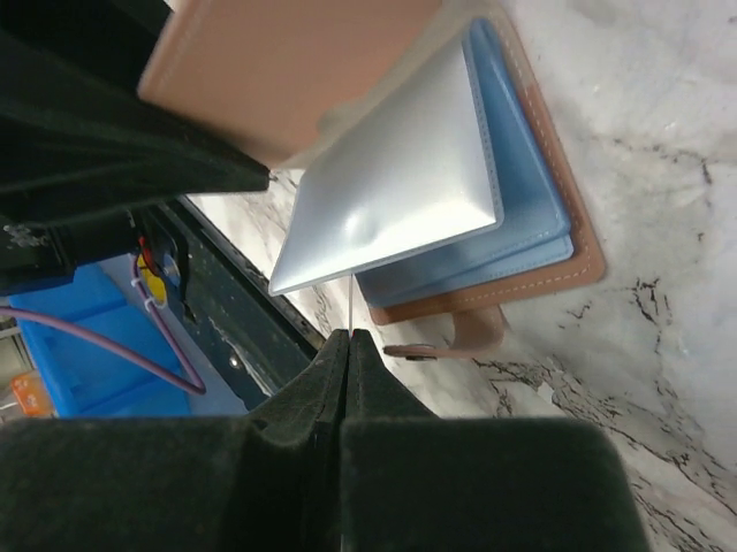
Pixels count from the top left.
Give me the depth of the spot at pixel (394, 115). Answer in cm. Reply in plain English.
That's 14.3 centimeters.
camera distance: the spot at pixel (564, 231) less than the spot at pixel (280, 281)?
yep
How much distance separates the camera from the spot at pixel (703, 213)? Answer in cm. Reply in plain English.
About 10.7 centimeters from the camera.
